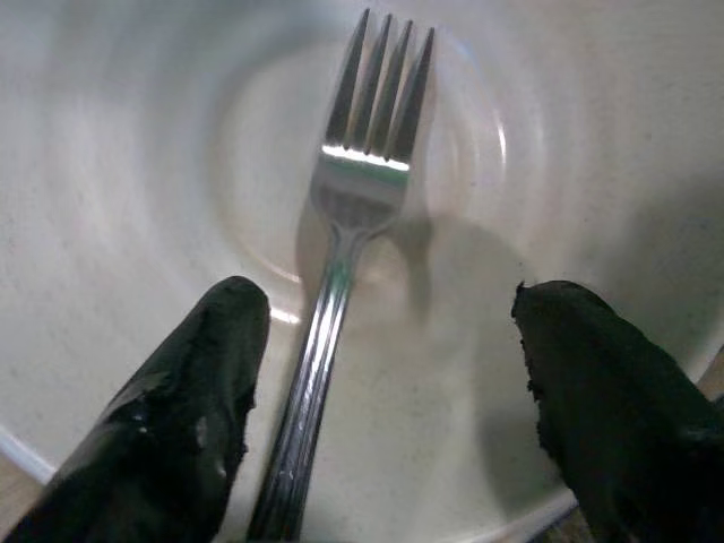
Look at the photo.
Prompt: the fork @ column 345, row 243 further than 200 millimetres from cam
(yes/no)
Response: No

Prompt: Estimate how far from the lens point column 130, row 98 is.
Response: 12.4 centimetres

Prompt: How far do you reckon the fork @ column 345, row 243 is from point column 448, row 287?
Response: 3.5 centimetres

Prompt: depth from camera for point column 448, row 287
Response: 13.5 centimetres

